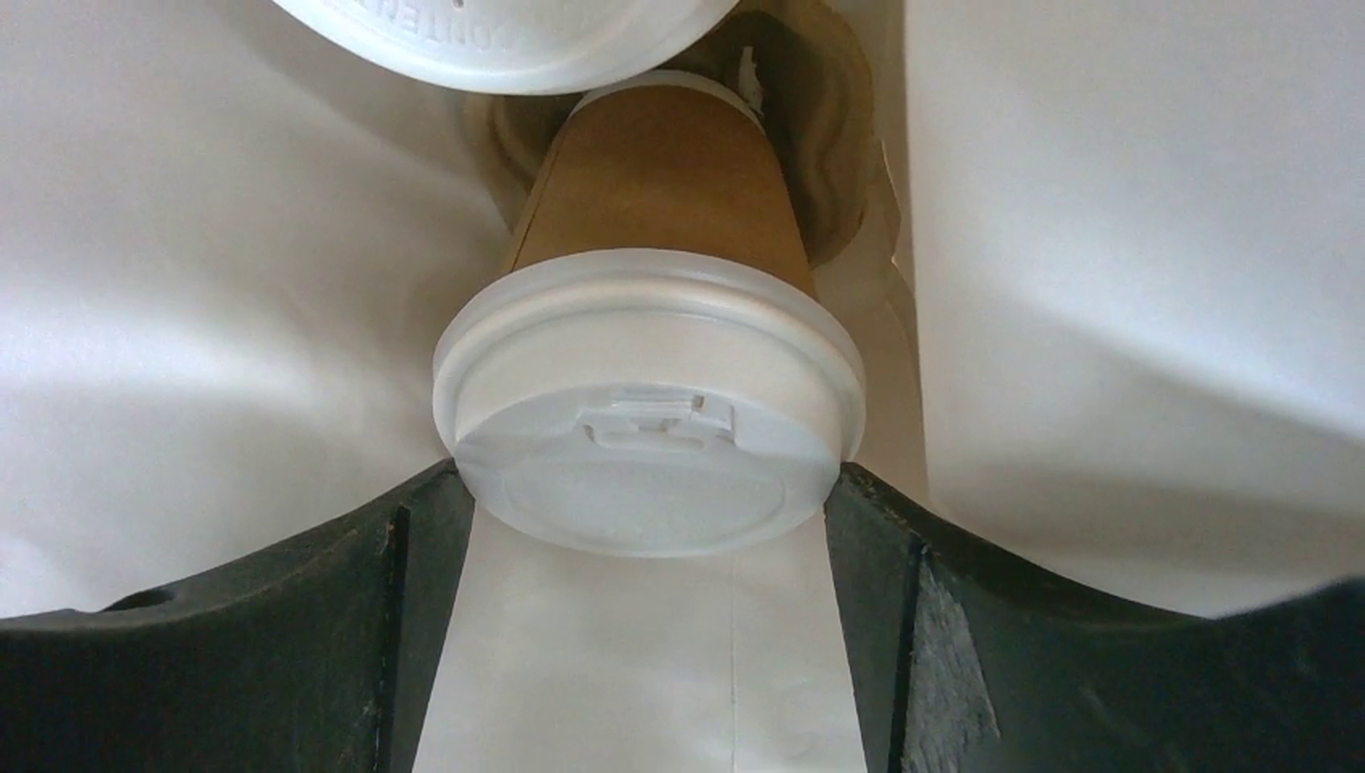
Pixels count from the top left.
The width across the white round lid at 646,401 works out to 8.2 centimeters.
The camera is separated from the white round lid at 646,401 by 11.8 centimeters.
